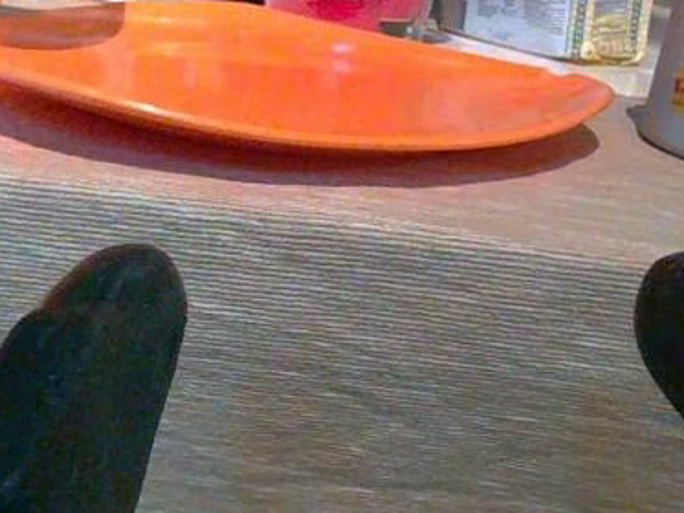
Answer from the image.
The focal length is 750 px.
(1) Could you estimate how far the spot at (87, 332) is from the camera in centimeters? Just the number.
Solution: 7
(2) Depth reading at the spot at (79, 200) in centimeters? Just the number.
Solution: 17
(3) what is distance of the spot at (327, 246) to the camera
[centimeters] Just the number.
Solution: 17
